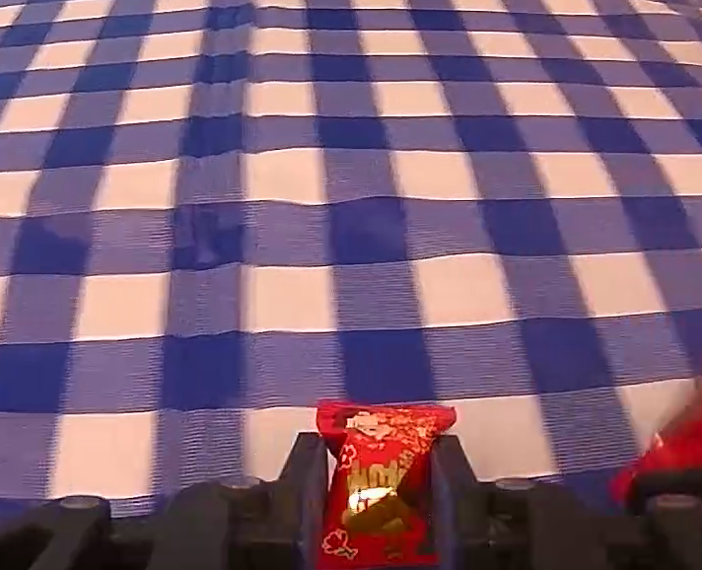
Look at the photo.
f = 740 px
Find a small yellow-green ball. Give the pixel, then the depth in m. I don't see the small yellow-green ball anywhere in the frame.
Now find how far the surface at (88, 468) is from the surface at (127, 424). About 0.018 m, straight-line.
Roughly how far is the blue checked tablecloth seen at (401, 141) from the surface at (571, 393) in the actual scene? approx 0.127 m
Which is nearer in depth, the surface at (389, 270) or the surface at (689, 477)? Should be the surface at (689, 477).
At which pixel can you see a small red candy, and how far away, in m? (384, 435), 0.154 m
